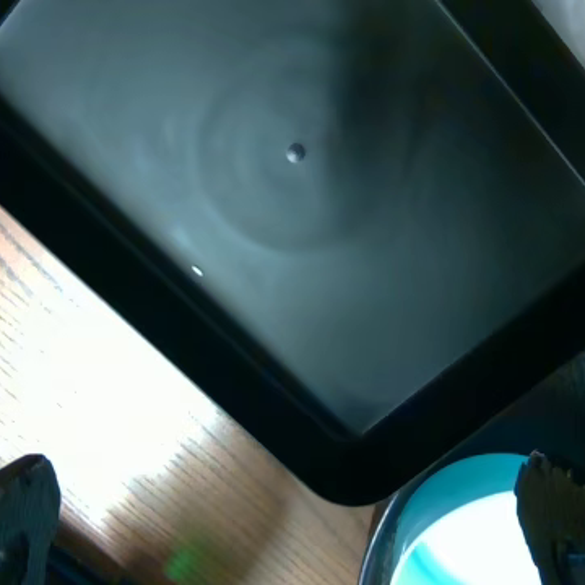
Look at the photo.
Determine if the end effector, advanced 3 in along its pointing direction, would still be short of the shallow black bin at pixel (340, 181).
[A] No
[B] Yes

B

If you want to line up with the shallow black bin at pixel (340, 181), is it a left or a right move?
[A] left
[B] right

B

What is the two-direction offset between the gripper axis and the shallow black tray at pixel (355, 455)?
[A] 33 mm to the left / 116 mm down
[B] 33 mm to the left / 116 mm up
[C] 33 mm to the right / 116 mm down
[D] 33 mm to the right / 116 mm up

C

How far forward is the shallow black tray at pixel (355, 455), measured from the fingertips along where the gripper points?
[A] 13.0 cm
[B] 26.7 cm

A

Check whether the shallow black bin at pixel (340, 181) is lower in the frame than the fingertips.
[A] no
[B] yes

A

